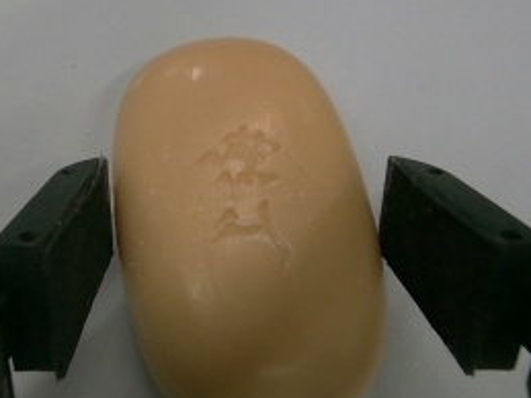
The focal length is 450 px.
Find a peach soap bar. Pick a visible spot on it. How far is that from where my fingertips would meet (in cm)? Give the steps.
Where the fingertips would meet: pixel (239, 191), depth ≈ 11.4 cm
Peach soap bar: pixel (249, 224), depth ≈ 8.1 cm
Forward = object depth − fingertip depth = 8.1 − 11.4 = -3.3 cm
Right of the fingertips ≈ -0.1 cm
Down from the fingertips ≈ 0.4 cm
Straight-line distance = √(forward² + right² + down²) = √((-3.3)² + (-0.1)² + 0.4²) = 3.3 cm
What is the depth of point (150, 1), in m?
0.143
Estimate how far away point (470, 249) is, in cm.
7.0
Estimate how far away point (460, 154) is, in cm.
12.8
